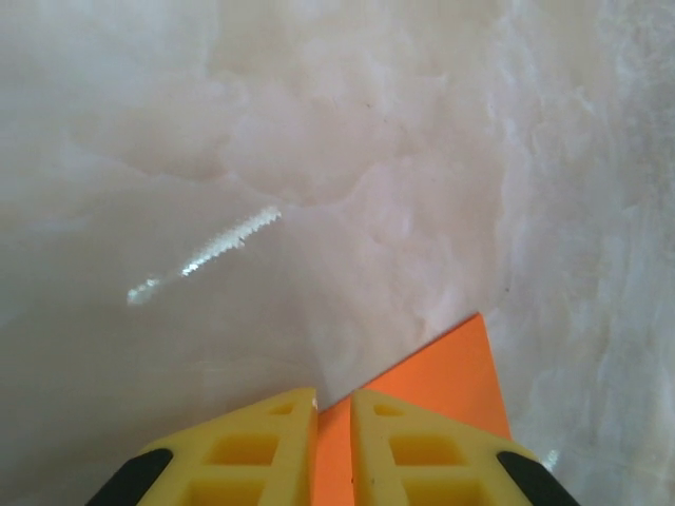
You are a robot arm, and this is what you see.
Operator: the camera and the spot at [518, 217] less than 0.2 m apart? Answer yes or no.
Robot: yes
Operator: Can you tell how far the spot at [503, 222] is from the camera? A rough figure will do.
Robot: roughly 14 cm
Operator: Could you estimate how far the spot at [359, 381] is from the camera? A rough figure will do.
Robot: roughly 11 cm
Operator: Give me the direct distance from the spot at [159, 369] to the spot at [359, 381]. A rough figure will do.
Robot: roughly 5 cm
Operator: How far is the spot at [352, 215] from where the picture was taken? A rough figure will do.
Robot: roughly 11 cm
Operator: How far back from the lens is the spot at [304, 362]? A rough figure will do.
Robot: roughly 10 cm
